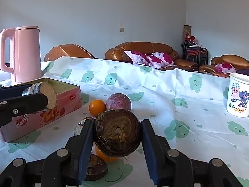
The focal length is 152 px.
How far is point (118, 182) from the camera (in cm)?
15.0
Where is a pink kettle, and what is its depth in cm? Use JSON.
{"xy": [22, 52], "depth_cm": 48.7}
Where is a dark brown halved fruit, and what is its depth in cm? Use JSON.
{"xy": [117, 132], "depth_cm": 10.2}
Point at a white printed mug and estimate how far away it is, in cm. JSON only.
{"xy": [243, 97], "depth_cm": 27.4}
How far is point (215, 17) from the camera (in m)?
3.402
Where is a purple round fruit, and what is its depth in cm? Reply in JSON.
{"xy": [118, 102], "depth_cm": 28.3}
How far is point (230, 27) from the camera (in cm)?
310.5
